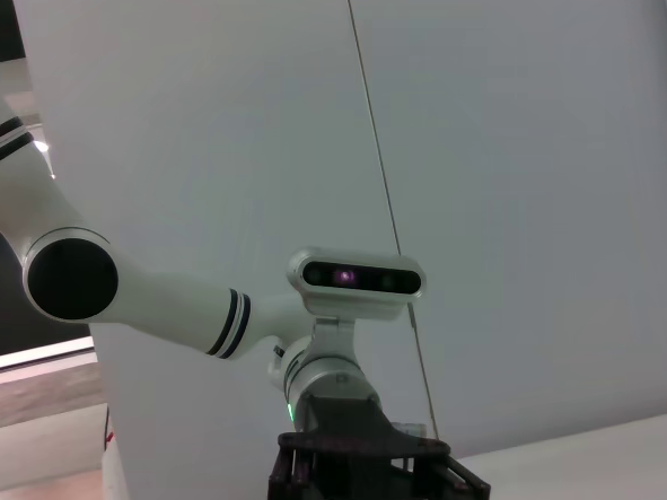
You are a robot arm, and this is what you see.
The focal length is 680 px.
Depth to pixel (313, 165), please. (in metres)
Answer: Seen from the camera, pixel (313, 165) lies at a depth of 0.84 m.
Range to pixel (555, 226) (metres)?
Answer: The estimated depth of pixel (555, 226) from the camera is 0.86 m.
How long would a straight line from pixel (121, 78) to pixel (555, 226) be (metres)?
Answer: The direct distance between pixel (121, 78) and pixel (555, 226) works out to 0.56 m.
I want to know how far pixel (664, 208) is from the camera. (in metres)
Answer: The range from the camera to pixel (664, 208) is 0.86 m.
